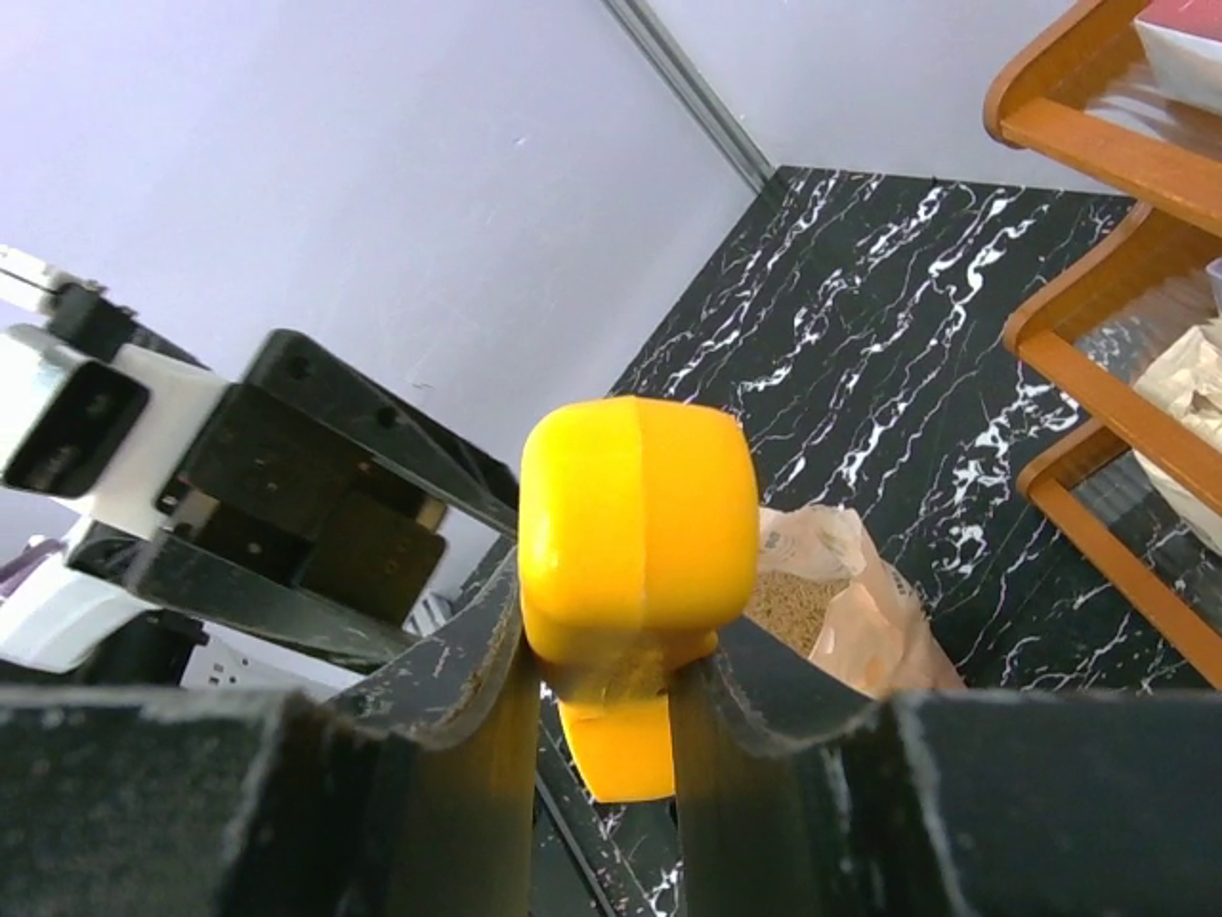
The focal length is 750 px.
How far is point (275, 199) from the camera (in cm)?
77.6
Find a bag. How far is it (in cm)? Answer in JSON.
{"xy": [842, 606], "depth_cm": 39.8}
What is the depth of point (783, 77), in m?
0.81
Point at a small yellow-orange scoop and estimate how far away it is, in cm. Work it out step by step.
Location: (638, 526)
Endpoints: (522, 599), (745, 599)
Size in the image = 745 - 522 = 223 px
Real size ~ 2.5 cm
Depth = focal length * real size / size in the image = 750 * 2.5 / 223 = 8.4 cm
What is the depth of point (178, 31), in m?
0.69
